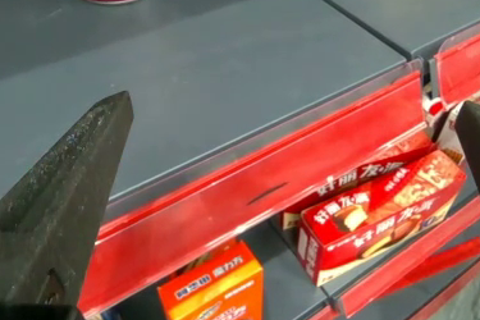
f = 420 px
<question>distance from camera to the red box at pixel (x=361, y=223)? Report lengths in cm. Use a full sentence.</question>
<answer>In camera coordinates, the red box at pixel (x=361, y=223) has a depth of 53.0 cm.</answer>
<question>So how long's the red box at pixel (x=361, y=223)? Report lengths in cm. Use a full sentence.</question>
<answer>The longest measurement of the red box at pixel (x=361, y=223) is around 25.3 cm.</answer>
